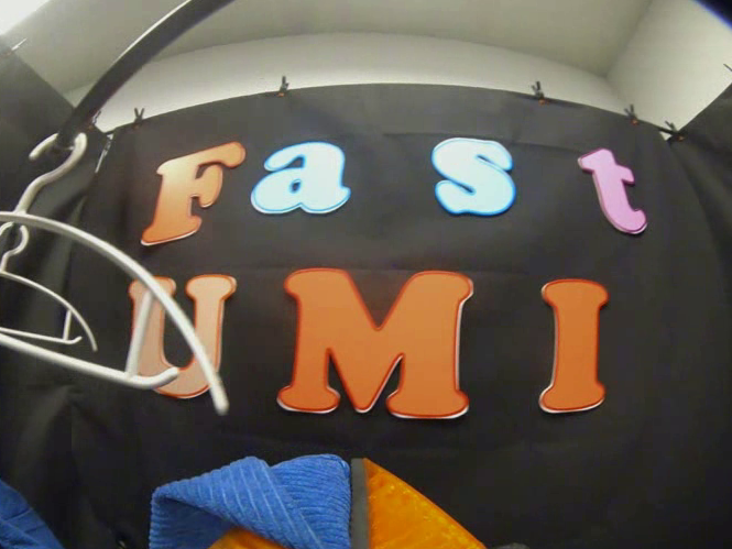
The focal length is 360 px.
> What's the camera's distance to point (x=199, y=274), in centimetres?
72.3
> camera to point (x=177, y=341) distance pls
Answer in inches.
26.2
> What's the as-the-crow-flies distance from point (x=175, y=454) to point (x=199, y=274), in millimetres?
465
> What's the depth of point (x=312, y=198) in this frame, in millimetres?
769
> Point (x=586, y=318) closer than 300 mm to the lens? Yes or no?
no
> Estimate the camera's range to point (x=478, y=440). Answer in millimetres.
579
